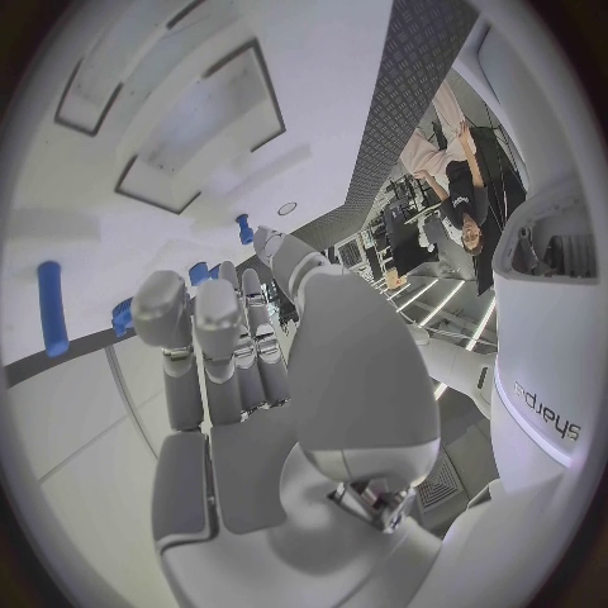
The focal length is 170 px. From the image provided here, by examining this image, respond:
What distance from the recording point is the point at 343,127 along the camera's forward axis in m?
0.10

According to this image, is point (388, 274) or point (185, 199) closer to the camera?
point (185, 199)

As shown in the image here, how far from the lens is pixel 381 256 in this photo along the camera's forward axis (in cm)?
306.4

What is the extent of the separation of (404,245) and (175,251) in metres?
3.15

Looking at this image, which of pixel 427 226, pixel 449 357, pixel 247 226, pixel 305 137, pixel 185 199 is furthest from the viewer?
pixel 427 226

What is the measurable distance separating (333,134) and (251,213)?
0.293 ft

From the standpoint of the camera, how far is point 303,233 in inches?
11.98

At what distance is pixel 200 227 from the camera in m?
0.12

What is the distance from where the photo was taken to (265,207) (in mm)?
149

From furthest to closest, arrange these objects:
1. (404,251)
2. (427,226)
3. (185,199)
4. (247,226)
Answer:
(404,251) > (427,226) > (247,226) > (185,199)

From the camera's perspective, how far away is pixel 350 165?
0.495 feet

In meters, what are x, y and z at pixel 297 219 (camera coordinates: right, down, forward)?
(-0.002, -0.091, 0.220)

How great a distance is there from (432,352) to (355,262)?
2341 millimetres

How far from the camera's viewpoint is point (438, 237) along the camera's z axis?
1.74 metres

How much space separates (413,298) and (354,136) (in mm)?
3859

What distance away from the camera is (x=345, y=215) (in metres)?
0.33

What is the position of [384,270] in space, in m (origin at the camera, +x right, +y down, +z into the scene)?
(1.735, -0.531, 3.152)

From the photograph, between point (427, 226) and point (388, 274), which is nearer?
point (427, 226)

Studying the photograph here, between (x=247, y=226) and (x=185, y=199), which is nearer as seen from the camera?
(x=185, y=199)

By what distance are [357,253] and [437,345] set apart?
7.598 ft

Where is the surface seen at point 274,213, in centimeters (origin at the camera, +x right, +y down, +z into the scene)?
(-2.5, -7.6, 17.0)

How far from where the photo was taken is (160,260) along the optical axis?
0.13m

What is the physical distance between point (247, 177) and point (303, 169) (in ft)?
0.17
